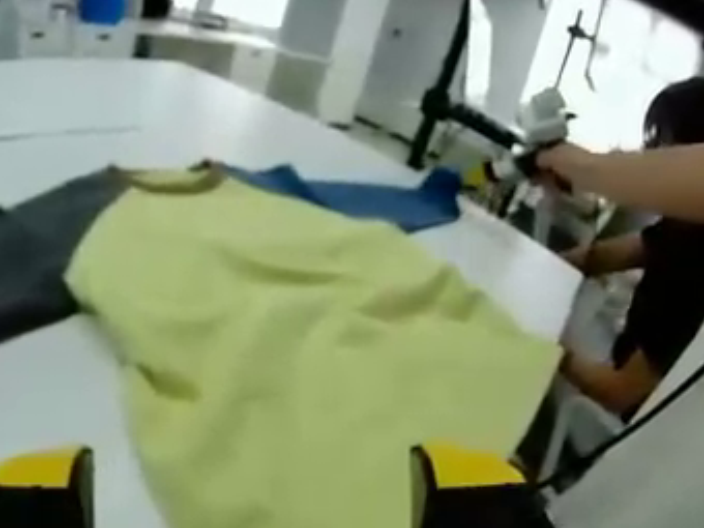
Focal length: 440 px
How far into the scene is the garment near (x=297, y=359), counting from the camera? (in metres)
0.268

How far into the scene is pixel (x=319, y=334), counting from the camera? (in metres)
0.297

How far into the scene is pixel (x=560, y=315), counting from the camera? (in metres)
0.483

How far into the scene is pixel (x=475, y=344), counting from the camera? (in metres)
0.359

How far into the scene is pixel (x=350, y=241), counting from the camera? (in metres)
0.407

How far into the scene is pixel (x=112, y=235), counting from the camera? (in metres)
0.302

